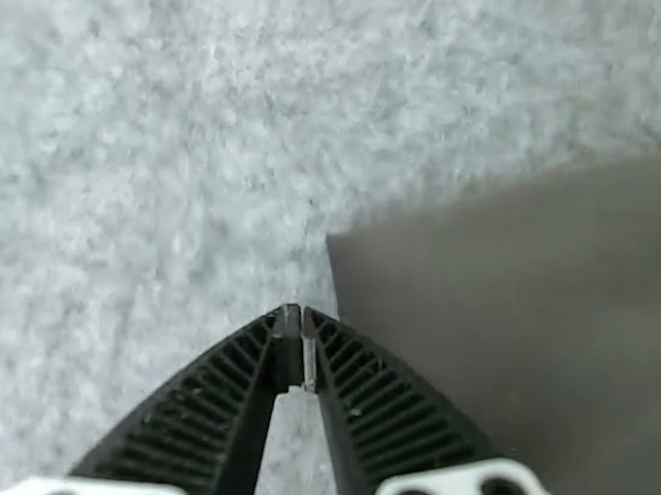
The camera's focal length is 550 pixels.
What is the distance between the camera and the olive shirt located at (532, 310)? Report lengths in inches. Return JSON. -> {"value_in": 5.2}
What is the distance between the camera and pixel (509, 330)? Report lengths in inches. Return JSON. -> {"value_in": 5.2}
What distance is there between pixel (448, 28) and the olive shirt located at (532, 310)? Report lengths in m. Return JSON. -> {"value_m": 0.068}
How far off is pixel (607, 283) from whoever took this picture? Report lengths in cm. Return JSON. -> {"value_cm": 13.0}
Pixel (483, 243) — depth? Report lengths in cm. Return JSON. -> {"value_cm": 13.0}
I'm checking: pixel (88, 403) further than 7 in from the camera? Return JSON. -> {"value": false}
